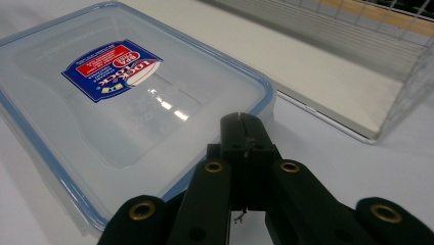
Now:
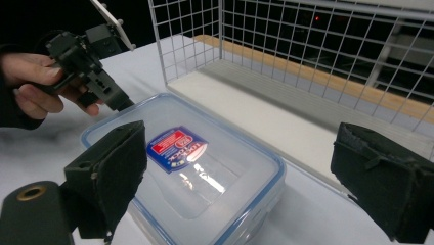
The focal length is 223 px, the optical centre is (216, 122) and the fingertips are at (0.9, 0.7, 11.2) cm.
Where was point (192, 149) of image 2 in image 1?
[137, 69]
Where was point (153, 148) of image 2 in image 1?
[78, 69]
